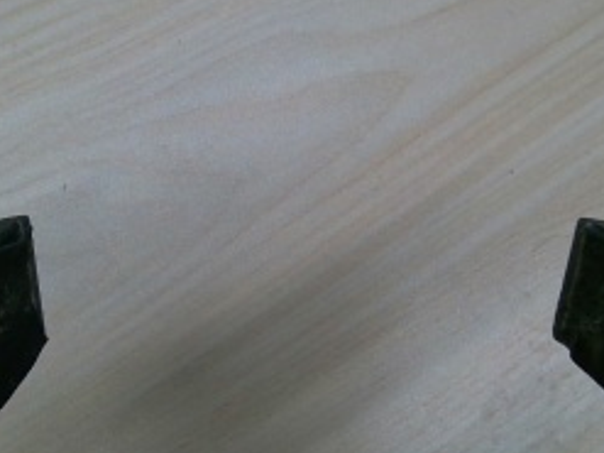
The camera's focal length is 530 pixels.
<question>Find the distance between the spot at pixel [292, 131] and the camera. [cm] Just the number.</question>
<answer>14.7</answer>
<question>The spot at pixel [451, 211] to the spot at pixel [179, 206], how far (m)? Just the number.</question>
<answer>0.073</answer>
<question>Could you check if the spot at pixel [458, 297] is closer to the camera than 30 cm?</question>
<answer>Yep</answer>
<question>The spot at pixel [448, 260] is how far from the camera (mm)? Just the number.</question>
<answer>146</answer>
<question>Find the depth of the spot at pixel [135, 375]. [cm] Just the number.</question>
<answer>12.8</answer>
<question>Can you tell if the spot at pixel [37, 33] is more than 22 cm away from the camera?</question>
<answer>Nope</answer>
